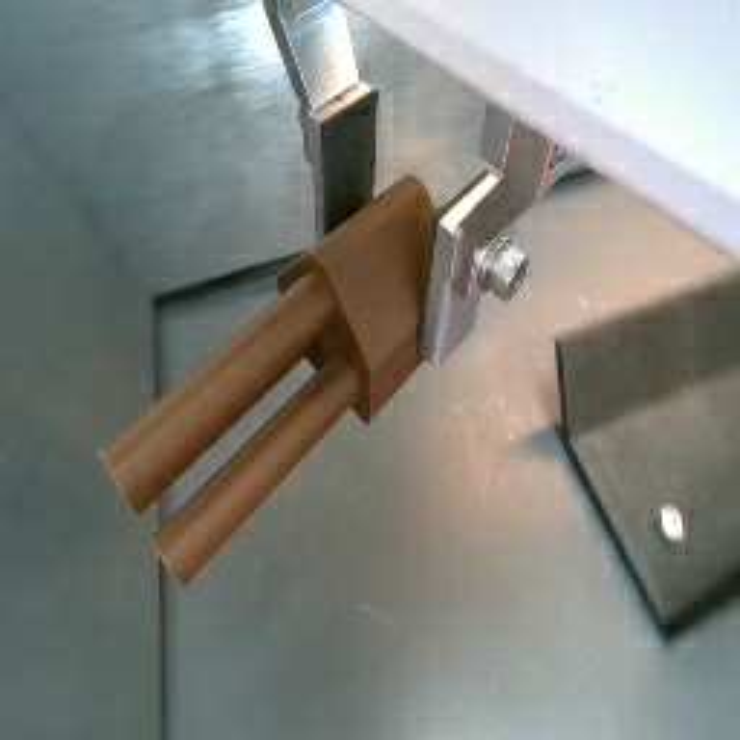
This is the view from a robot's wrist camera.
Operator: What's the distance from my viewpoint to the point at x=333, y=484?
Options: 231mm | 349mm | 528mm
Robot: 231mm
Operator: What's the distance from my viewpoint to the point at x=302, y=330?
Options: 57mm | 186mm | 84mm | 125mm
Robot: 125mm
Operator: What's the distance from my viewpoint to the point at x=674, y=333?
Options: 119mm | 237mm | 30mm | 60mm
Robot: 237mm
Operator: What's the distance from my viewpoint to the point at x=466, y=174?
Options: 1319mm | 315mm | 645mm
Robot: 315mm
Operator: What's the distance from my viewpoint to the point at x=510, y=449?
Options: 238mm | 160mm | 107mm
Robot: 238mm
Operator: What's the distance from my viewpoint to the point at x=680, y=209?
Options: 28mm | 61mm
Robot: 61mm
